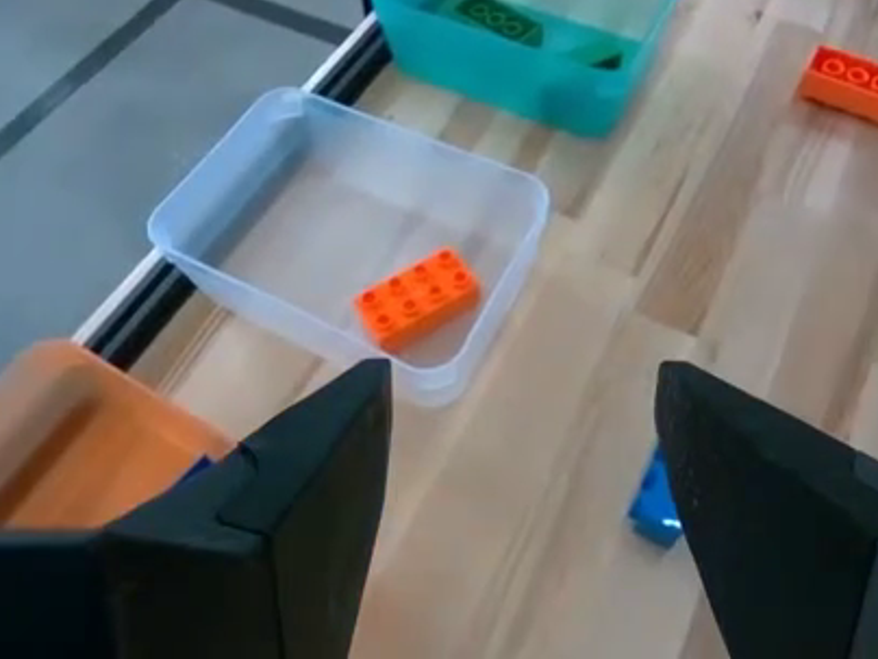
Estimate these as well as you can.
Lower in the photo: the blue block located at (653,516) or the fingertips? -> the blue block located at (653,516)
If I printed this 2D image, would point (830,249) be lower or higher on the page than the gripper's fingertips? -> higher
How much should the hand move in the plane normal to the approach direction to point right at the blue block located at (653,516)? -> right by 7.0 centimeters and down by 15.5 centimeters
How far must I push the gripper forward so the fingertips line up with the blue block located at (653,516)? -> 16.3 centimeters
